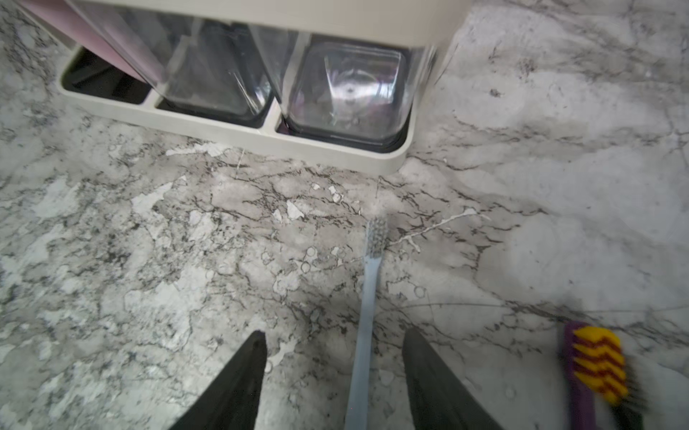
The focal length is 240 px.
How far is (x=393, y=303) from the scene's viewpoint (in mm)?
121

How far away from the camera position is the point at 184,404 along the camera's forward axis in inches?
4.51

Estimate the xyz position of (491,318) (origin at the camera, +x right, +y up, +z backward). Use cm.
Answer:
(7.5, -4.9, -11.6)

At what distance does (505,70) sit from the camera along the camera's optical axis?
16.3 cm

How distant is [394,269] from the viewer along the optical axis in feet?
0.414

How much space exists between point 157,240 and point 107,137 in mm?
85

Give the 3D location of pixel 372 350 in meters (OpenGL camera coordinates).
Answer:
(0.018, -0.064, -0.116)

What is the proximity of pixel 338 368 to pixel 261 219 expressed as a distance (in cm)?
8.3

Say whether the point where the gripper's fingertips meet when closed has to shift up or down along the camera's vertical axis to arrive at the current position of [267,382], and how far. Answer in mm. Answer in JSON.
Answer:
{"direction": "down", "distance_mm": 27}

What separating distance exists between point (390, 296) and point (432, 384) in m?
0.053

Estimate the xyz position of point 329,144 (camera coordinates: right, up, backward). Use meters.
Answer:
(-0.003, 0.032, -0.130)

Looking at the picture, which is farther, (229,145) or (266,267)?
(229,145)

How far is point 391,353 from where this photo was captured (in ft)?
0.377

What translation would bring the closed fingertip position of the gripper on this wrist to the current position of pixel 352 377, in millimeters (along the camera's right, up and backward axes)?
(8, -23, -18)

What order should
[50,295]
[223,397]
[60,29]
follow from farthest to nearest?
1. [50,295]
2. [60,29]
3. [223,397]

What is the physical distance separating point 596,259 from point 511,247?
0.132ft

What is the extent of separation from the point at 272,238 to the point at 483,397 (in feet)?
0.403

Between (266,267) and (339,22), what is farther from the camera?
(266,267)

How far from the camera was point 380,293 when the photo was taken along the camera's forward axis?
0.123 meters

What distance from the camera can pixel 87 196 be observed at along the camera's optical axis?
152 millimetres

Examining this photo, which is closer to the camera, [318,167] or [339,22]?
[339,22]

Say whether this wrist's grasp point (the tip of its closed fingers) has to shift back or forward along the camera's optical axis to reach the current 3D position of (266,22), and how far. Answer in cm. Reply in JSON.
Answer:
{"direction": "back", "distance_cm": 2.6}

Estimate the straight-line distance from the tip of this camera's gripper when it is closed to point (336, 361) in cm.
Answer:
2.7

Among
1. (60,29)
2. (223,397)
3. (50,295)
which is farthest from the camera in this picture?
(50,295)

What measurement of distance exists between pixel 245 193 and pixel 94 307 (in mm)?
98

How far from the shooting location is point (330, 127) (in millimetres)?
129

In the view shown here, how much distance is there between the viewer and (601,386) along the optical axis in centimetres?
9.7
